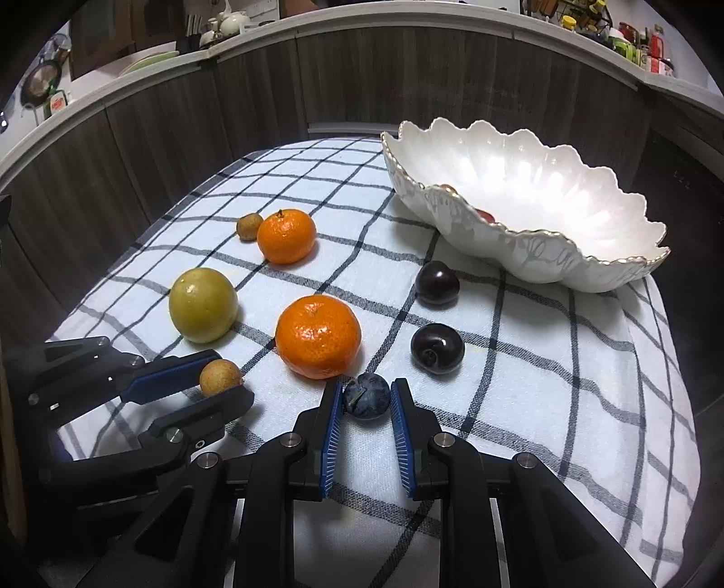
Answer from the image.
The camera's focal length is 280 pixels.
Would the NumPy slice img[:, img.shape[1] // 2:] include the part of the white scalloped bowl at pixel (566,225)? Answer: Yes
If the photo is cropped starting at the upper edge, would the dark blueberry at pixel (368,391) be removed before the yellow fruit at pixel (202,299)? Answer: No
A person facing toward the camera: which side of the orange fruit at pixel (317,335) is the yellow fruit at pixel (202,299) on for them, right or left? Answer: Right
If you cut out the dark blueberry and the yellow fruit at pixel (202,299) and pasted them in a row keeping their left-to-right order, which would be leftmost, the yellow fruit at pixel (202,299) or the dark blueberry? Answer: The yellow fruit
